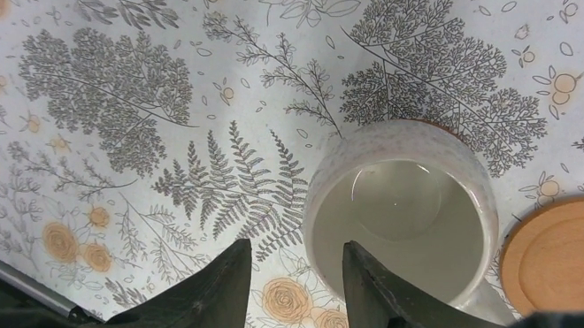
1. If a grasp were aimed at the exact centre of this view, on which side of the mug would the gripper close, right or left?
left
2. From the camera's view, which way would the mug have to be slid to move it toward the gripper, right or left?
left
